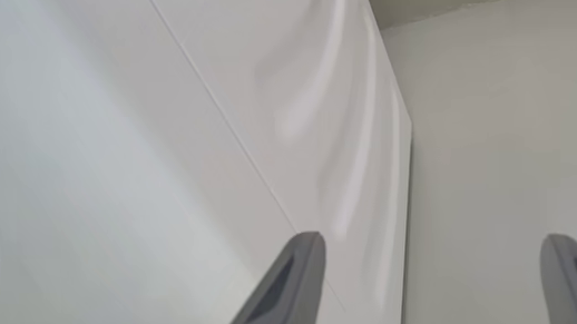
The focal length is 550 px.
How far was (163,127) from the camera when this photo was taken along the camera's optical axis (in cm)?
25.4

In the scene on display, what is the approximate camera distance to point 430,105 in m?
0.795

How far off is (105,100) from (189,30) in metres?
0.068

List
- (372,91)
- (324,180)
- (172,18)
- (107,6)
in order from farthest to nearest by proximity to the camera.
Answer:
(372,91) > (324,180) > (172,18) > (107,6)

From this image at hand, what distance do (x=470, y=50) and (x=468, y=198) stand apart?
345 mm

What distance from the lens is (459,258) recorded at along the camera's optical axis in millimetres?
555

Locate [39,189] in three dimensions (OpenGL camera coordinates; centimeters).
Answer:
(-11.1, -1.4, -28.1)

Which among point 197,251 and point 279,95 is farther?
point 279,95

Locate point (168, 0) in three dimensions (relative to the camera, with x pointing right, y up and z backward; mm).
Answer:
(-53, 74, -278)

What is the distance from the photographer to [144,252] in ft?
0.981

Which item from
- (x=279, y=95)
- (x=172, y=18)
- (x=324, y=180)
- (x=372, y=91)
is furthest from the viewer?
(x=372, y=91)

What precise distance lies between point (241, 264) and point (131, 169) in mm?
73

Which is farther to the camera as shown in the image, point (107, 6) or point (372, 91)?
point (372, 91)

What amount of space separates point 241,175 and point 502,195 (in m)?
0.397

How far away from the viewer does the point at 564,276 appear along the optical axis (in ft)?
0.281

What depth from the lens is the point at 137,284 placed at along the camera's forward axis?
0.319 metres

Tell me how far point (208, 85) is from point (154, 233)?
0.078m

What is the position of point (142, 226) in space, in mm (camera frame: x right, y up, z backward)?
(-69, -32, -286)

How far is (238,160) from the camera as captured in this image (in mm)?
304

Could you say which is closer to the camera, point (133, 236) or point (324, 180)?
point (133, 236)

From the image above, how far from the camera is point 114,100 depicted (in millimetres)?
239

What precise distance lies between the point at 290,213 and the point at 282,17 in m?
0.143

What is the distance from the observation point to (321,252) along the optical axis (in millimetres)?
104
